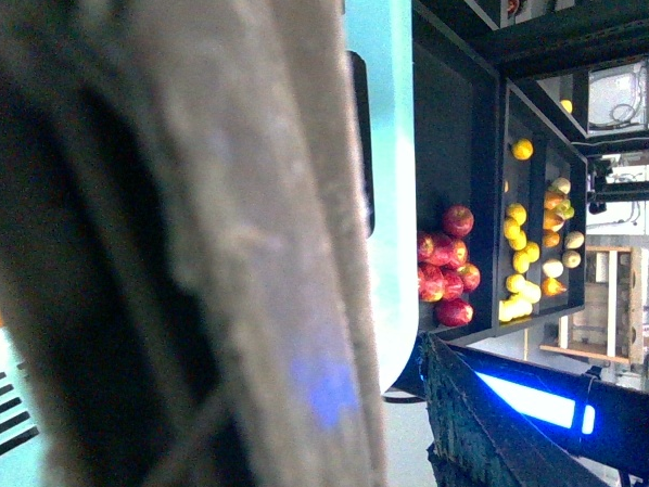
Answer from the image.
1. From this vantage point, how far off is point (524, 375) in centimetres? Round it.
Approximately 30 cm.
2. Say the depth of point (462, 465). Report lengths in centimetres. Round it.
Approximately 8 cm.
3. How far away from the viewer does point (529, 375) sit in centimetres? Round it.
30 cm from the camera.
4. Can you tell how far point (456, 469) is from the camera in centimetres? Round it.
I'd say 8 cm.
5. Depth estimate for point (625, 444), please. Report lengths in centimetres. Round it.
The depth is 25 cm.
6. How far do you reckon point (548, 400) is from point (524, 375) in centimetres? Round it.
It's about 2 cm.
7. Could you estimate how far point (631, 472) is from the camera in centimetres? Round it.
Roughly 24 cm from the viewpoint.
